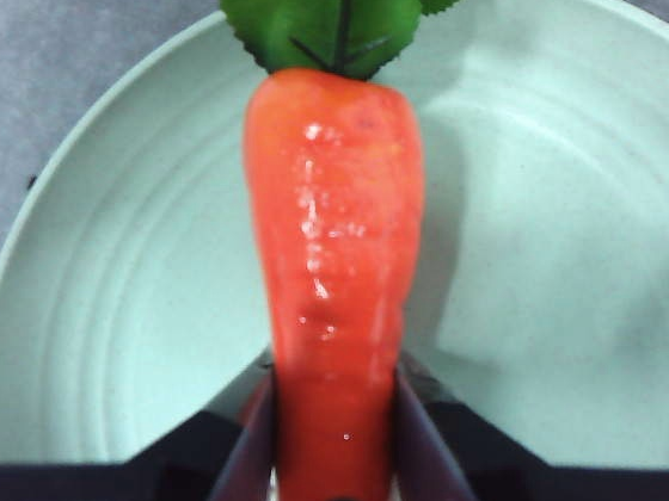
Query: Is there a plate in view? Reply YES or NO.
Result: YES
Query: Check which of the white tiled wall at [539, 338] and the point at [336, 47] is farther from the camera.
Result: not in this picture
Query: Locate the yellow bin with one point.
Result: not in view
